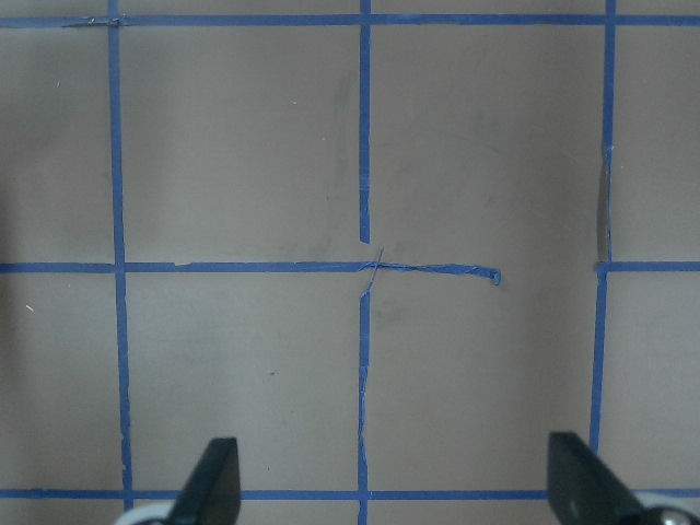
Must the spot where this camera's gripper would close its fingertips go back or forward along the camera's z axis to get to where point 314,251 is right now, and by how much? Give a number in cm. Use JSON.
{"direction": "forward", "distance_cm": 34.3}

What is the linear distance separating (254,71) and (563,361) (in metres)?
0.42

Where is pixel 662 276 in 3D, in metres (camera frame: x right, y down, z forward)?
(0.310, 0.012, 0.505)

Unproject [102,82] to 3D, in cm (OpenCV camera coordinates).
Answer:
(-24.1, -17.5, 48.9)

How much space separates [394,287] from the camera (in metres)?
0.51

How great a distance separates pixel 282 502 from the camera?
0.53m

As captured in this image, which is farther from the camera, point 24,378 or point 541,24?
point 24,378

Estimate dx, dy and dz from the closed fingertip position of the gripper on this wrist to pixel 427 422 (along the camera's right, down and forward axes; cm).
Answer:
(6.5, 10.5, 35.9)

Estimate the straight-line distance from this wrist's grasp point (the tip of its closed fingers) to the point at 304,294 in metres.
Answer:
0.35

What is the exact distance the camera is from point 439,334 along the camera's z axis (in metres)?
0.51

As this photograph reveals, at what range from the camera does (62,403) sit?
1.704 feet

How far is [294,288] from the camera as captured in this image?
1.663ft

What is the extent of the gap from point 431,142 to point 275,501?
399 mm

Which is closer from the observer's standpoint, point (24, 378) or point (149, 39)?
point (149, 39)

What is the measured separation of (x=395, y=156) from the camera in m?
0.49

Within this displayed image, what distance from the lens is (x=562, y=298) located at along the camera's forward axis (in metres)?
0.51

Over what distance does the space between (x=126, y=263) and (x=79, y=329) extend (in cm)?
8.5

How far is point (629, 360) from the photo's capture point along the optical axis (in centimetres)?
51.3

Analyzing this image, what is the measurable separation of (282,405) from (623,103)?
44.9 cm

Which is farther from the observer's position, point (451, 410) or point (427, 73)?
point (451, 410)

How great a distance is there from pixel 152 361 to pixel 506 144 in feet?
1.36

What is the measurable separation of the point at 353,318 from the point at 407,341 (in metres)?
0.06

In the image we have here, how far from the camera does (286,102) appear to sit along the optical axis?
489 millimetres

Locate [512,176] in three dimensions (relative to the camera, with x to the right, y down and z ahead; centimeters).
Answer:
(15.7, -8.5, 49.5)

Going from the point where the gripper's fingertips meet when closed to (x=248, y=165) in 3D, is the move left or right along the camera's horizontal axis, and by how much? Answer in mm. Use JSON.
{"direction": "left", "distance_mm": 112}
